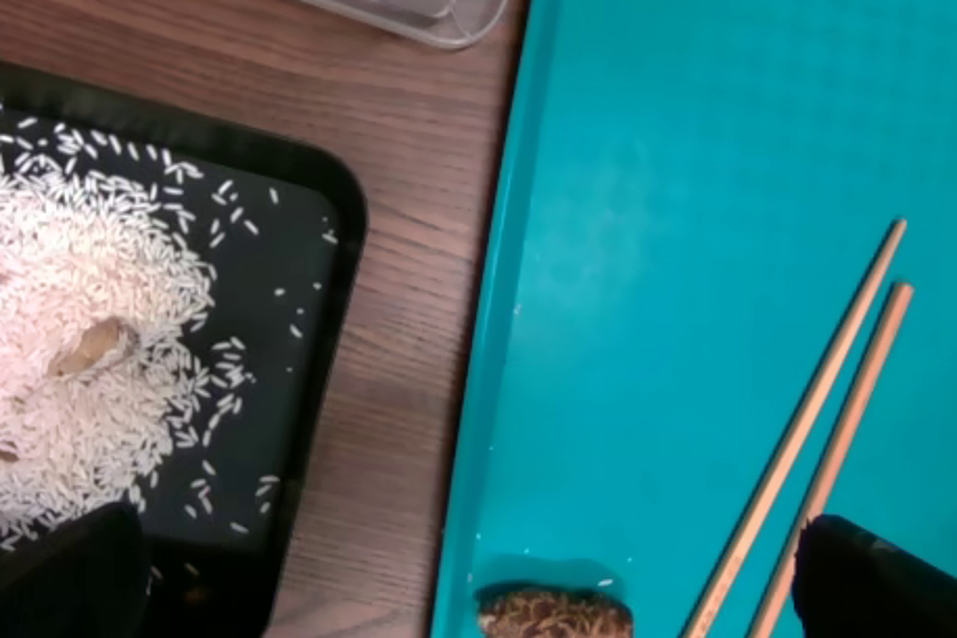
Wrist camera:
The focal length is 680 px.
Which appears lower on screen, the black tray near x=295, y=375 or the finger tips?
The finger tips are lower in the photo.
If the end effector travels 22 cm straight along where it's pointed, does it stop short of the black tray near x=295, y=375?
nope
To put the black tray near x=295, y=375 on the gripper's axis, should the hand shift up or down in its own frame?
It's down.
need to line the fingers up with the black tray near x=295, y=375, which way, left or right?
Going by the photo, left.
